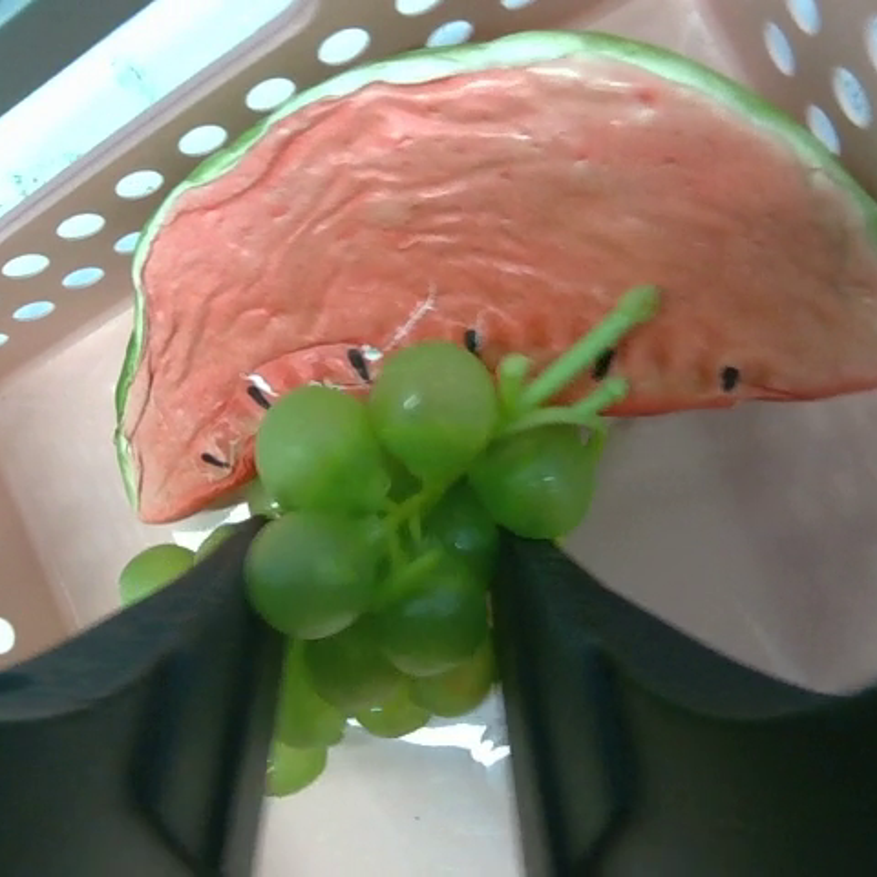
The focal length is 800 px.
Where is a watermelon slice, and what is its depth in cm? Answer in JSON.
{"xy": [528, 172], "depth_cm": 11.5}
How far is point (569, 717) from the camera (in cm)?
8.5
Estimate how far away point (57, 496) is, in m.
0.20
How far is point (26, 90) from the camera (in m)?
0.10
